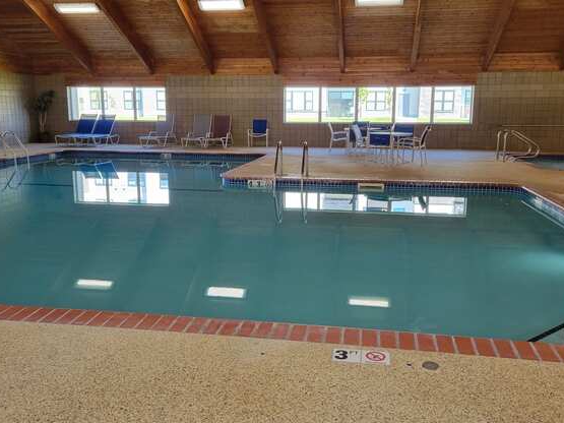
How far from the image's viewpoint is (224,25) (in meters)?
10.7

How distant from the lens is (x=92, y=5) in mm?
10009

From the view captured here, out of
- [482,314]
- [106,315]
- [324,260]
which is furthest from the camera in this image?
[324,260]

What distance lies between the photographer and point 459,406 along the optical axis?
180 cm

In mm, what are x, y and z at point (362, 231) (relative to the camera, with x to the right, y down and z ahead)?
(756, 187, 5131)

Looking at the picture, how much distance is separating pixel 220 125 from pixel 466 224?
7.89 meters

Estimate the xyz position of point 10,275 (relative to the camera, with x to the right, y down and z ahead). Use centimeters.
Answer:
(-193, 45, 382)

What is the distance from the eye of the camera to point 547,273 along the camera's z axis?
13.1ft

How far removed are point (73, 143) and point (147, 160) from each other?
2.96 m

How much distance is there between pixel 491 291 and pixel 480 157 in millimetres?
7351

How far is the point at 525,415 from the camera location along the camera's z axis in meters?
1.75

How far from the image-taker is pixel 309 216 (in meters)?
5.74

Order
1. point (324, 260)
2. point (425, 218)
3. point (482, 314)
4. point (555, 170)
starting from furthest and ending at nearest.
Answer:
point (555, 170) > point (425, 218) > point (324, 260) > point (482, 314)

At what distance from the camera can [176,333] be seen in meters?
2.37

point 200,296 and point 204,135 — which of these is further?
point 204,135

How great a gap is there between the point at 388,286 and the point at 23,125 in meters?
11.7

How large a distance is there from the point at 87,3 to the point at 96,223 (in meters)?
6.20

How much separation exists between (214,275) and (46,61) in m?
11.0

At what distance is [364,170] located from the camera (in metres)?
8.12

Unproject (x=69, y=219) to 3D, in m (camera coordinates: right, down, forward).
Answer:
(-2.21, 0.08, 5.61)

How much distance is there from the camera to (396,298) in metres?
3.46

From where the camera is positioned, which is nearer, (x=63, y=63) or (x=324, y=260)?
(x=324, y=260)
